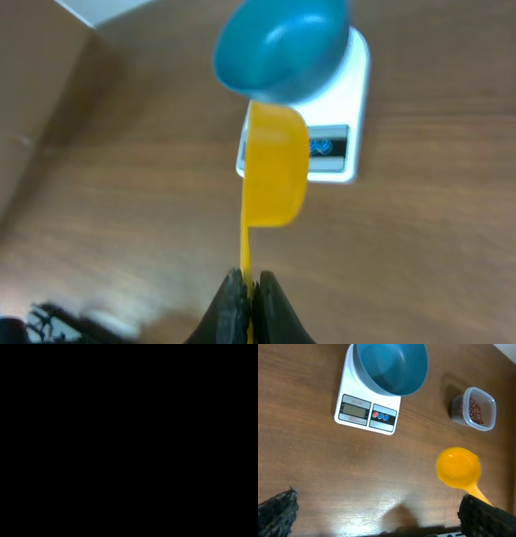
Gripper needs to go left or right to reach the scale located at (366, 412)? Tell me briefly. Compared with the jaws, the scale located at (366, 412) is off to the left.
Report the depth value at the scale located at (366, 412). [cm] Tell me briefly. Relative to the camera, the scale located at (366, 412) sits at a depth of 39.6 cm.
